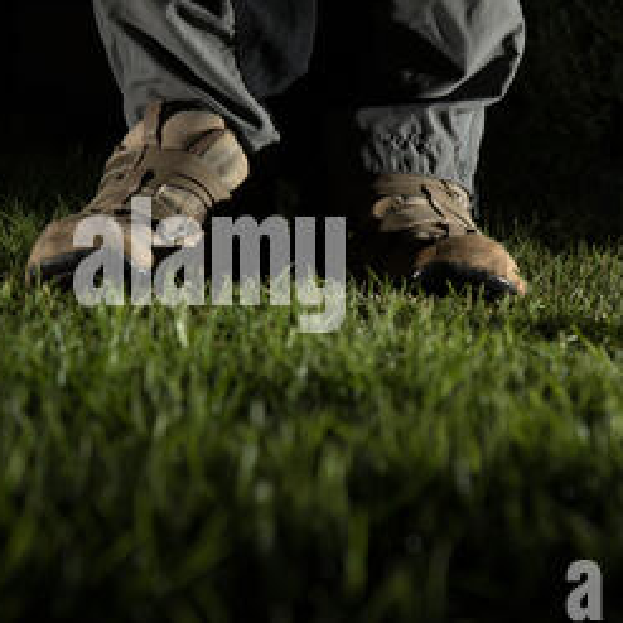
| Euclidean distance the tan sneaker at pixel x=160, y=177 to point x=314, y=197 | 0.23 meters |
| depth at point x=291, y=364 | 1.16 meters |
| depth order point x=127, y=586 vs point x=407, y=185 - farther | point x=407, y=185 |
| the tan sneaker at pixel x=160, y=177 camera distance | 1.47 meters |
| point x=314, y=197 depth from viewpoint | 1.66 meters |
